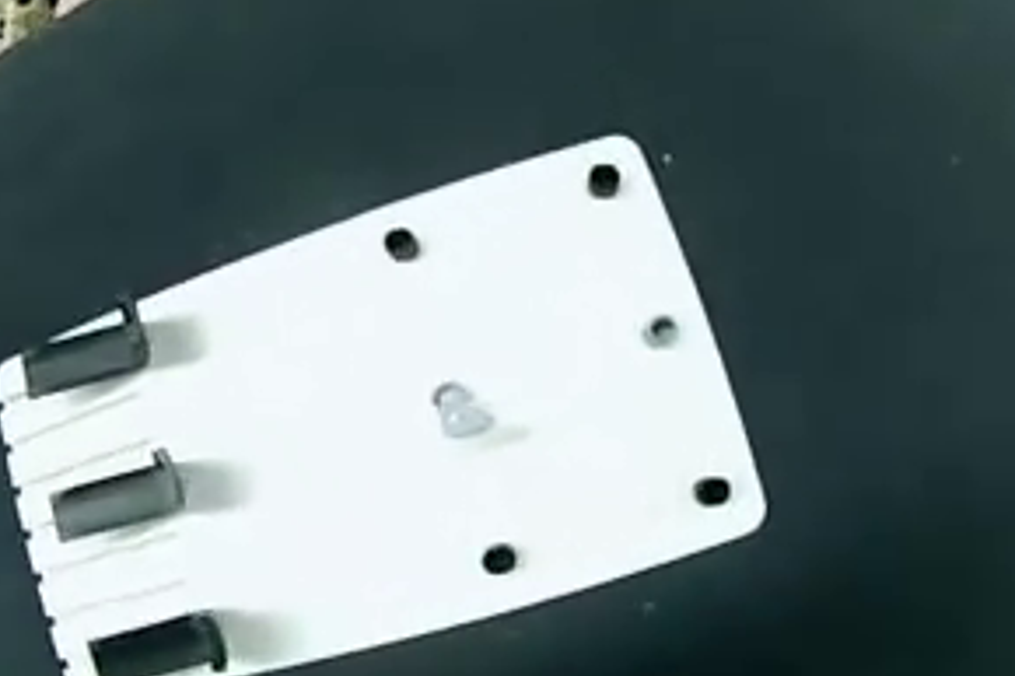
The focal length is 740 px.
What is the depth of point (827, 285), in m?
0.258
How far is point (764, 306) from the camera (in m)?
0.262
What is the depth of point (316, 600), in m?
0.274
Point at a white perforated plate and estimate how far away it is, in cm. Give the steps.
Position in the image: (351, 502)
Edges: (306, 236), (429, 631)
Span in the image = sqrt((429 - 306)**2 + (631 - 236)**2) = 414 px
Real span ~ 15.9 cm
Depth = focal length * real span / span in the image = 740 * 15.9 / 414 = 28.4 cm
